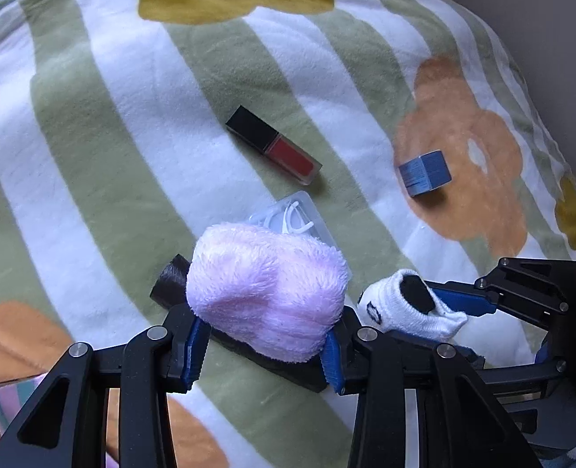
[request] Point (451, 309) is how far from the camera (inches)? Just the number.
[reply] 5.8
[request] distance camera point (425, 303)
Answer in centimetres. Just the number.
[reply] 13.9
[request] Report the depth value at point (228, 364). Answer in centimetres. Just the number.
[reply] 19.2
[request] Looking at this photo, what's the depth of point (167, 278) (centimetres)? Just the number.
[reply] 17.5
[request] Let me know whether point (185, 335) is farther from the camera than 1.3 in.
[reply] Yes
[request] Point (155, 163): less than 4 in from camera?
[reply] No
